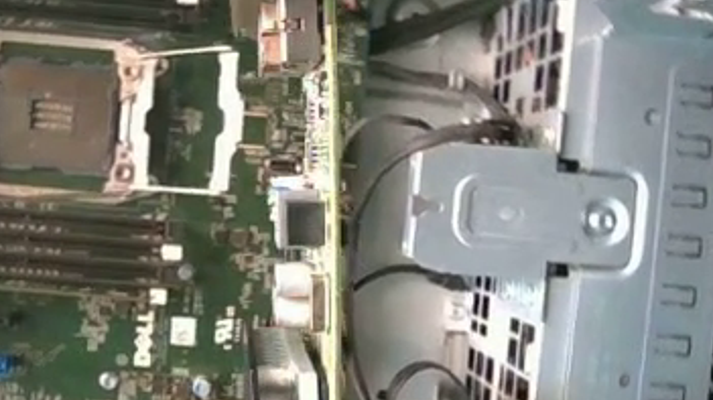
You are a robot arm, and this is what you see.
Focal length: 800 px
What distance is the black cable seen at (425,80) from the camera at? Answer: 15.3 in
